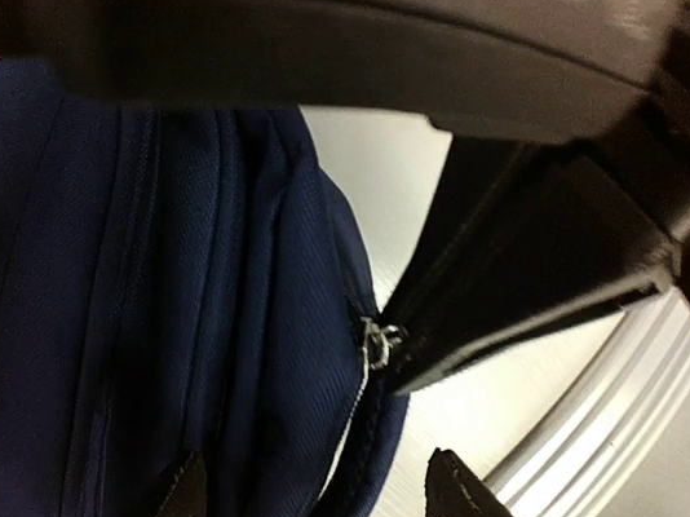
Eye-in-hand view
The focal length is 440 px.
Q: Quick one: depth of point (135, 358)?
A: 117 millimeters.
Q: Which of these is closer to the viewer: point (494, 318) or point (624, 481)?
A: Point (494, 318).
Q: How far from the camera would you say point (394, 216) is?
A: 225 millimeters.
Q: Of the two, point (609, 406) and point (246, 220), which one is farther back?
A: Point (609, 406).
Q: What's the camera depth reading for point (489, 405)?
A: 235 millimeters.
